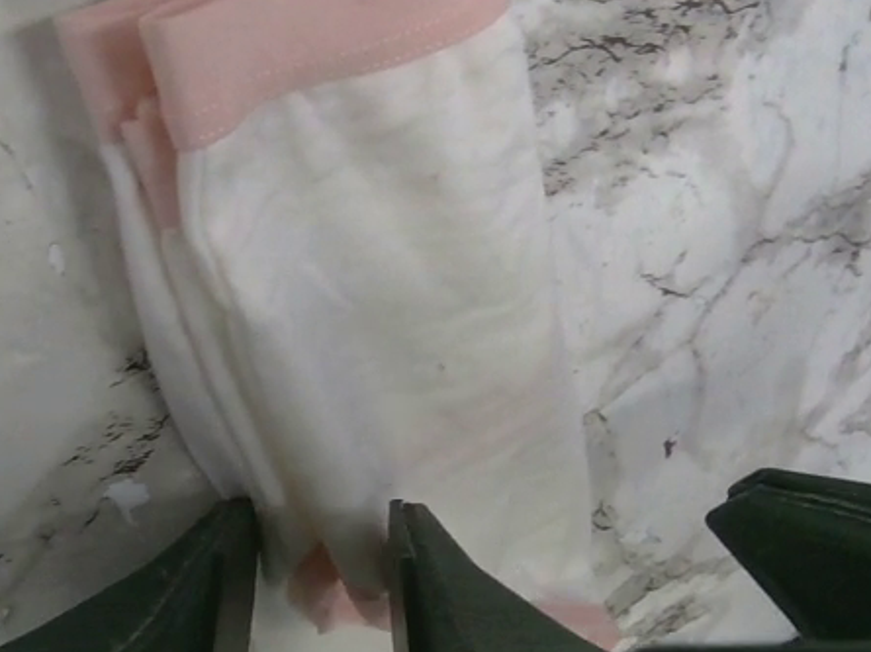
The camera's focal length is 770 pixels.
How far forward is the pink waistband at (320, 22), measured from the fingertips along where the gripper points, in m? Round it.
About 0.03 m along the axis.
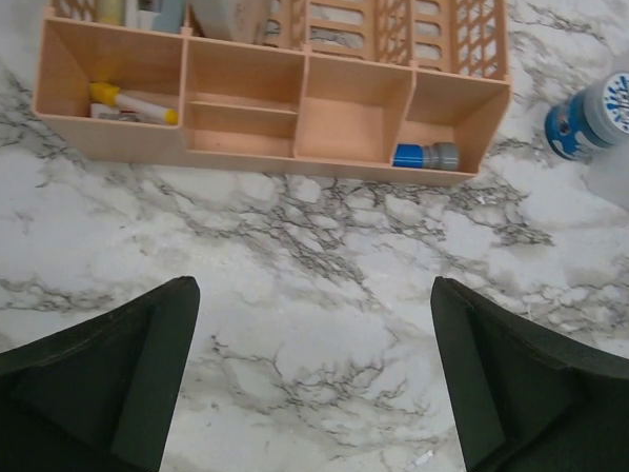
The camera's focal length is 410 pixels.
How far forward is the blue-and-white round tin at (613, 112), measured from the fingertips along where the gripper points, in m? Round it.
About 0.24 m along the axis.
